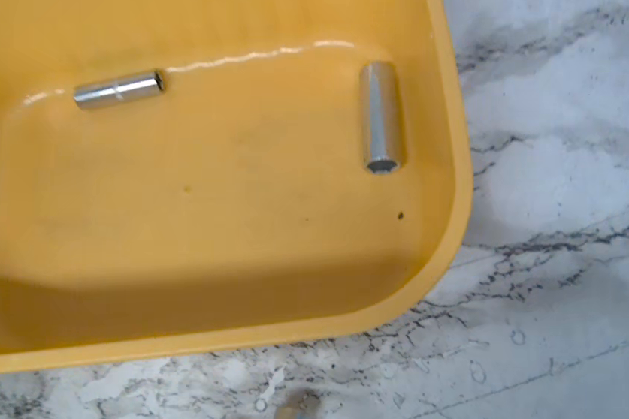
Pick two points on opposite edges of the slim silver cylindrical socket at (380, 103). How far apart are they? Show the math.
Real size ≈ 5.0 cm
Edge pixels: (377, 61), (386, 174)
Size in pixels = √((386 − 377)² + (174 − 61)²) = 113 px
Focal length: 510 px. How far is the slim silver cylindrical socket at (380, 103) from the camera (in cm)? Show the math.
Depth = focal length × real size ÷ size in pixels = 510 × 5.0 ÷ 113 = 22.6 cm
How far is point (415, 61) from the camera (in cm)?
21.1
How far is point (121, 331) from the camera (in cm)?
23.8
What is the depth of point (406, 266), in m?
0.223
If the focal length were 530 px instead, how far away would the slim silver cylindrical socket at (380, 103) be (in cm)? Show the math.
Depth = focal length × real size ÷ size in pixels = 530 × 5.0 ÷ 113 = 23.5 cm
